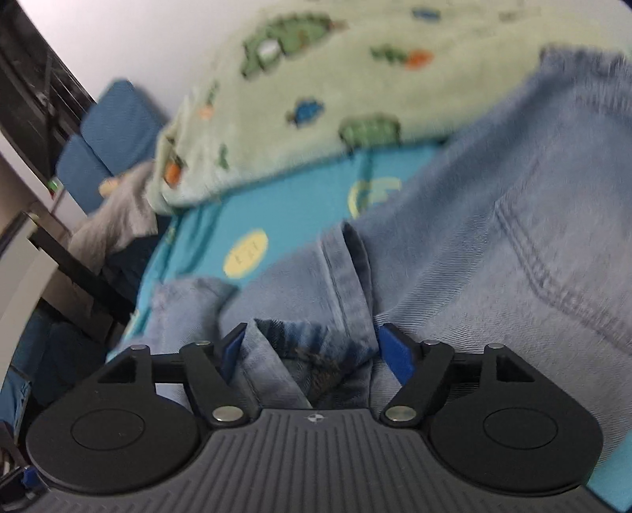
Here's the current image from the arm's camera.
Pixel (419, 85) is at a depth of twenty-nine centimetres.
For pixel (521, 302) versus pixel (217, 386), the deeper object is pixel (521, 302).
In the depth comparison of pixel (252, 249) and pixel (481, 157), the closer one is pixel (481, 157).
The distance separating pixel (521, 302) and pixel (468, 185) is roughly ten centimetres.
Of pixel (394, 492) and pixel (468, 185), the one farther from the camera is pixel (468, 185).
